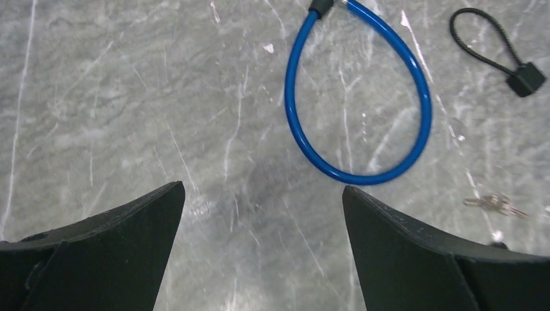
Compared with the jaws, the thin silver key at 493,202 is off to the right.
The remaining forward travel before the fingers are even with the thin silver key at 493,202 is 9 centimetres.
